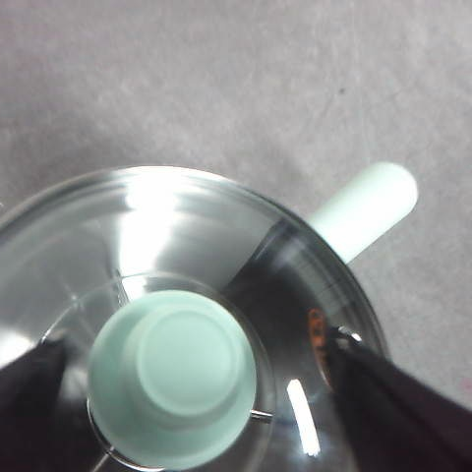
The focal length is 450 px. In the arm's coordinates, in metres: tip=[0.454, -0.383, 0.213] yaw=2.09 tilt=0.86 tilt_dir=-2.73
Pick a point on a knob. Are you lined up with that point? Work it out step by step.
Knob: at (171, 376)
Going straight down, the gripper lands at: (199, 343)
Gap right in the picture ≈ -0.008 m
Gap up in the picture ≈ -0.010 m
Picture right, in the arm's axes = (cos(yaw), sin(yaw)) = (cos(2.09), sin(2.09)) = (-0.496, 0.868)
Picture up, in the arm's axes = (-sin(yaw), cos(yaw)) = (-0.868, -0.496)
Move = gap right · picture right + gap up · picture up = -0.008 · (-0.496, 0.868) + (-0.010) · (-0.868, -0.496) = (0.013, -0.002) m
Target = tip + move = (0.454, -0.383) + (0.013, -0.002) = (0.467, -0.385) m
Length of the move = √(0.013² + (-0.002)²) = 0.013 m
Lined up (within 0.02 m)? 0.013 < 0.02, so yes
